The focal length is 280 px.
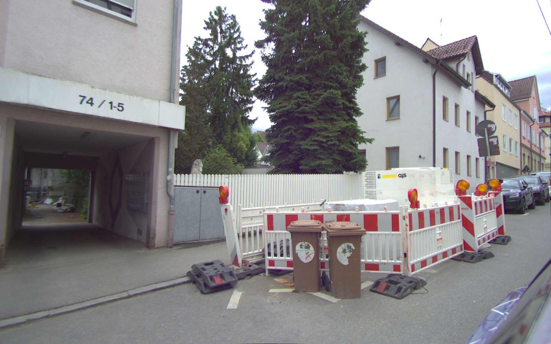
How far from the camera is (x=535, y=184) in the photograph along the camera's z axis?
50.4 ft

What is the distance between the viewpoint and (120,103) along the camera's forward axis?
540 cm

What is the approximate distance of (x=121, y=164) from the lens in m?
9.17

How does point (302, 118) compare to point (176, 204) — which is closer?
point (176, 204)

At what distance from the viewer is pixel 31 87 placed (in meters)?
4.54

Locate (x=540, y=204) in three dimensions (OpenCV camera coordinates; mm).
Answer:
(14020, 1799, 14863)

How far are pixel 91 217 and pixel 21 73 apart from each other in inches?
398

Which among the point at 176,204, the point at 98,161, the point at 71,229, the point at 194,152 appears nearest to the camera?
the point at 176,204

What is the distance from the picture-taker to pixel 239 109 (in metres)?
31.1

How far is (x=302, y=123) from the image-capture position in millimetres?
11007

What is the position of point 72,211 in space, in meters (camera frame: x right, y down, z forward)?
(-15.28, 3.17, 21.86)

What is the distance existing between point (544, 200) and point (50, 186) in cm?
4282

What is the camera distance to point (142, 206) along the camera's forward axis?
669cm

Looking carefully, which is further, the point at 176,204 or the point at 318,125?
the point at 318,125

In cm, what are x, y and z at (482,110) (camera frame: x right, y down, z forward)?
(1531, -407, 2072)

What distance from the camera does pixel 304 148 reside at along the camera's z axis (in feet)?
35.4

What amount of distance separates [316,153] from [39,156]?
1130cm

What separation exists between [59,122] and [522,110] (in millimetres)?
40676

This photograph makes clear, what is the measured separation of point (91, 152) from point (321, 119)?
9050 mm

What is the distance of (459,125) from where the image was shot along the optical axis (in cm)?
1757

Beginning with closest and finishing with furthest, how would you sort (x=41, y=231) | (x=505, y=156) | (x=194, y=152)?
1. (x=41, y=231)
2. (x=194, y=152)
3. (x=505, y=156)

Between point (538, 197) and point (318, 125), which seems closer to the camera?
point (318, 125)

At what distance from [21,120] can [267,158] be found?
8.90 m
